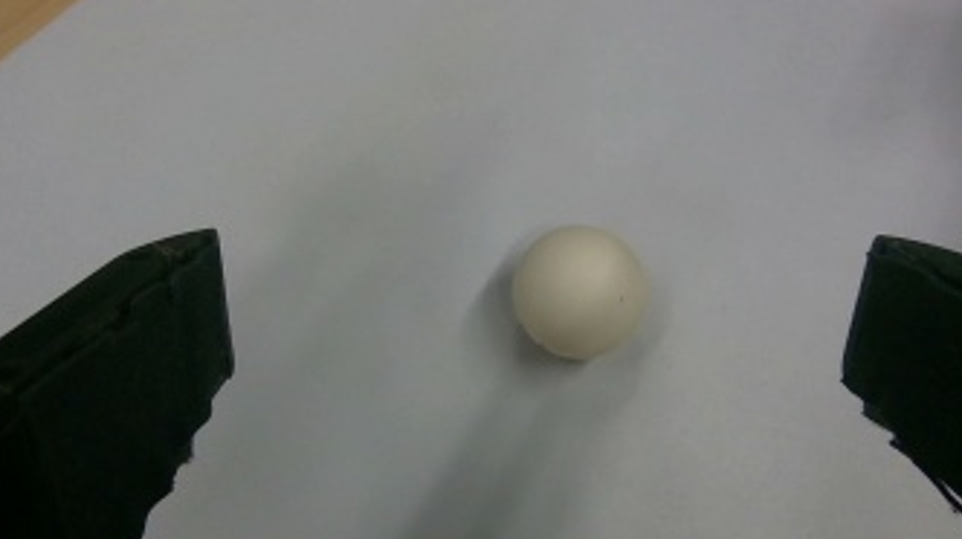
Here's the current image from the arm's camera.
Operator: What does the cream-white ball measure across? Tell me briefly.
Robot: Just about 39 mm.
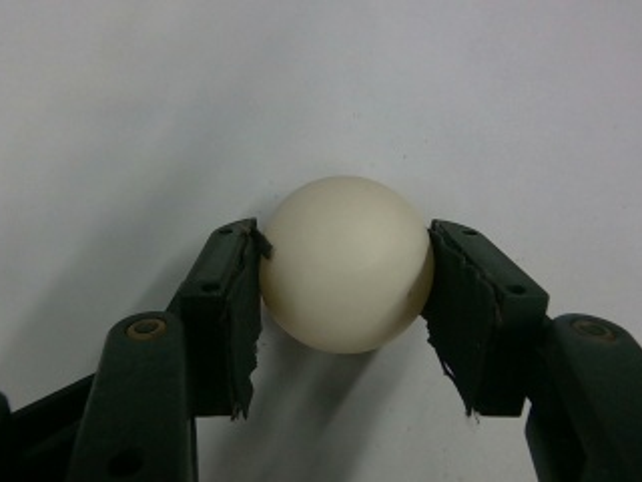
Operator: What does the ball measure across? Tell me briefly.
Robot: Just about 33 mm.
